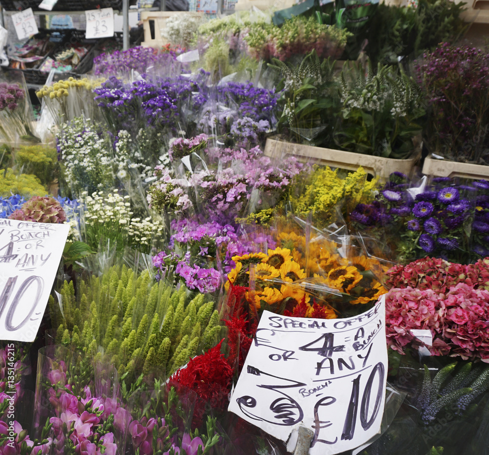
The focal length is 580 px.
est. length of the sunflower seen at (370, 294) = 10.0cm
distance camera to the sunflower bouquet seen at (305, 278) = 156.2cm
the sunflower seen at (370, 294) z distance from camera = 155.0cm
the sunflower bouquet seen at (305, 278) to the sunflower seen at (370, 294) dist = 17.8cm
